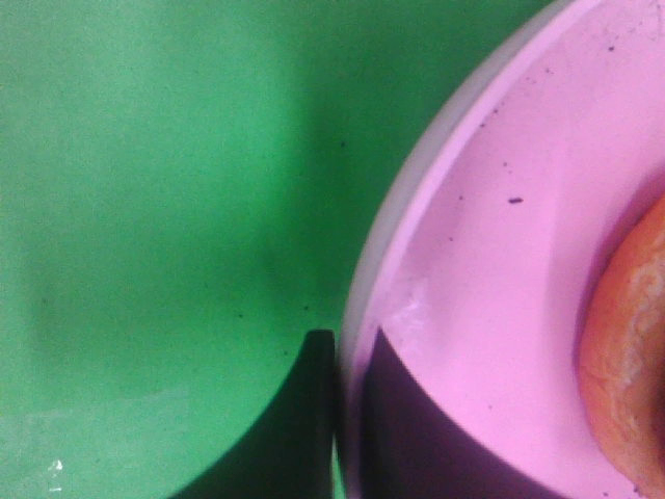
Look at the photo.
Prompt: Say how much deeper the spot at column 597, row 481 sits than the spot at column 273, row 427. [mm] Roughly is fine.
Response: 74 millimetres

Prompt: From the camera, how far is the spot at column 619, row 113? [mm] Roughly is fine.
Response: 125 millimetres

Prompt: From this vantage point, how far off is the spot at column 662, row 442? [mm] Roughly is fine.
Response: 134 millimetres

